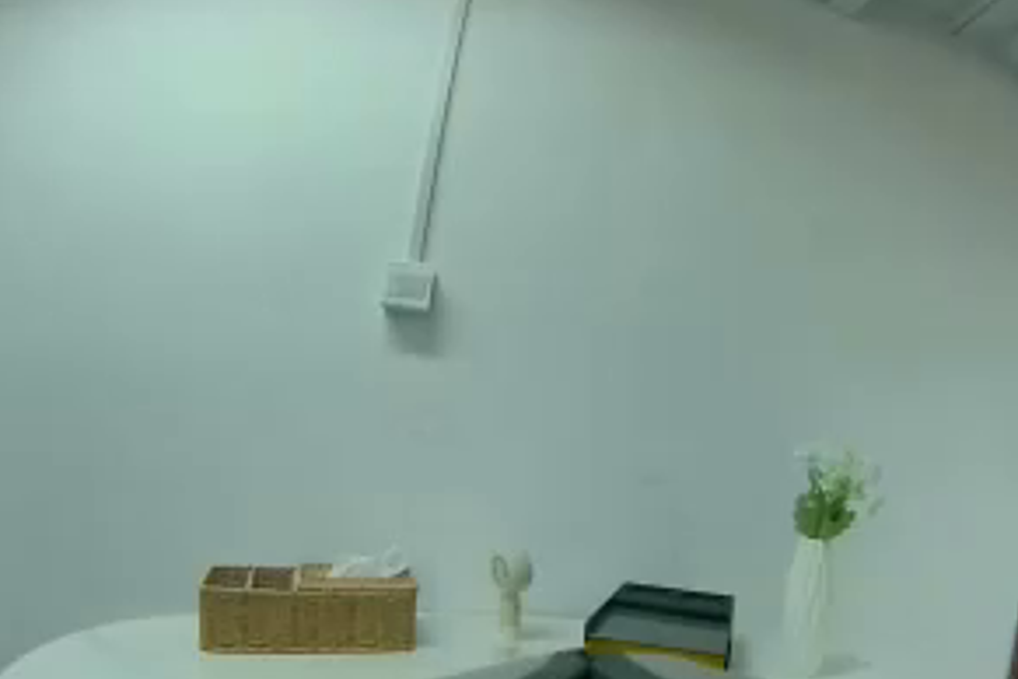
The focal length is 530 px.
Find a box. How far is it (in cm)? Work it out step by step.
Location: (659, 617)
Endpoints: (593, 614), (732, 633)
Apparent size = sqrt((732 - 593)^2 + (633 - 614)^2) = 140 px
Physical size: about 22.0 cm
Depth = focal length * physical size / apparent size = 530 * 22.0 / 140 = 83.3 cm
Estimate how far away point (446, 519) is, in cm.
94.5
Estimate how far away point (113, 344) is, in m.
0.848
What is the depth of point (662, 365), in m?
1.069
